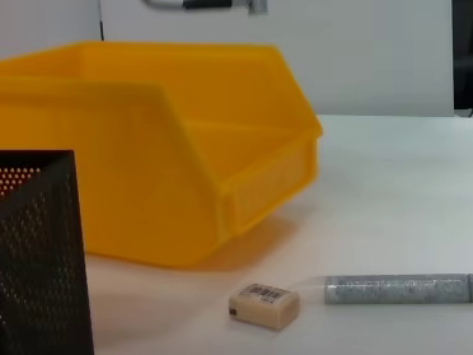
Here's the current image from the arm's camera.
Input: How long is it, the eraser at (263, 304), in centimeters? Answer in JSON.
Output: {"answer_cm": 3.8}
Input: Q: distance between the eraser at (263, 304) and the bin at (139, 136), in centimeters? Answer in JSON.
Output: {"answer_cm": 12.1}
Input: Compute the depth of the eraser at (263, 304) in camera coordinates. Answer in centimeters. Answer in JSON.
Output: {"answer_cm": 40.4}
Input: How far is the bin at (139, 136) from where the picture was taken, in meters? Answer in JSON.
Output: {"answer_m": 0.454}
